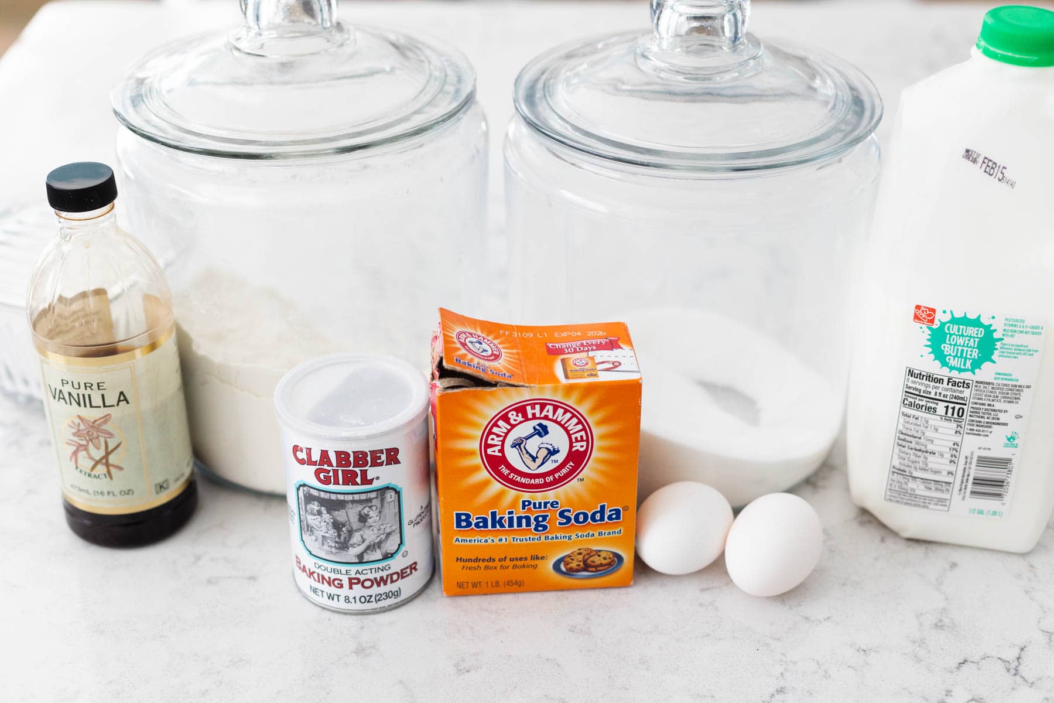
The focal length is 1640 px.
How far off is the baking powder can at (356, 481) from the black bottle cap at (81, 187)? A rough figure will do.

About 17 centimetres

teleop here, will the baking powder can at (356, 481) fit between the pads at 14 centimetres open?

Yes

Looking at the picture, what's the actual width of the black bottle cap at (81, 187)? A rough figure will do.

About 3 centimetres

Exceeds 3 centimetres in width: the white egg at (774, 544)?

Yes

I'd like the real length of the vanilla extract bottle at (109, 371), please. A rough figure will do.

About 17 centimetres

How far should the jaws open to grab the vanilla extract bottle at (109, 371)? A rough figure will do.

About 6 centimetres

